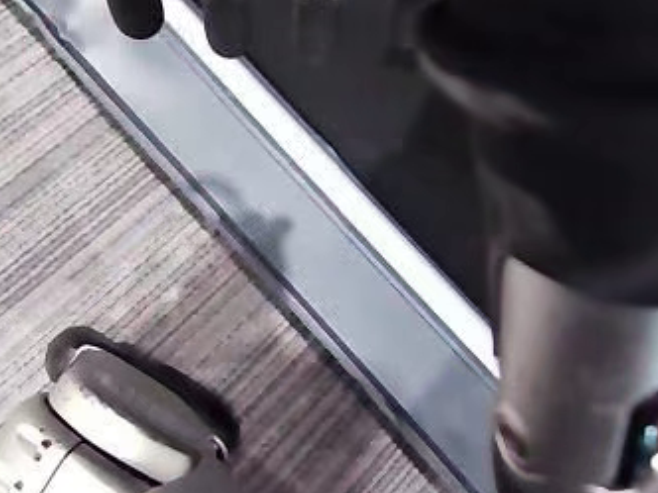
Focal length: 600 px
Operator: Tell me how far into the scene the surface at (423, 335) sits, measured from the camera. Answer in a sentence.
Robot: Relative to the camera, the surface at (423, 335) sits at a depth of 44.7cm.
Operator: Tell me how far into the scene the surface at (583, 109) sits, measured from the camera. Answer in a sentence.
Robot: Relative to the camera, the surface at (583, 109) sits at a depth of 6.5cm.
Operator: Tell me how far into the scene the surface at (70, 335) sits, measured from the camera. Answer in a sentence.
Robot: Relative to the camera, the surface at (70, 335) sits at a depth of 52.8cm.
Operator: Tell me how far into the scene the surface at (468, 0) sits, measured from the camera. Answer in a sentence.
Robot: Relative to the camera, the surface at (468, 0) sits at a depth of 6.4cm.
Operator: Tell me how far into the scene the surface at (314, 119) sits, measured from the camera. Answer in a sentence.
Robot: Relative to the camera, the surface at (314, 119) sits at a depth of 45.0cm.
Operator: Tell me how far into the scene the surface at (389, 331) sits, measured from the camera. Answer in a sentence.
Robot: Relative to the camera, the surface at (389, 331) sits at a depth of 44.4cm.
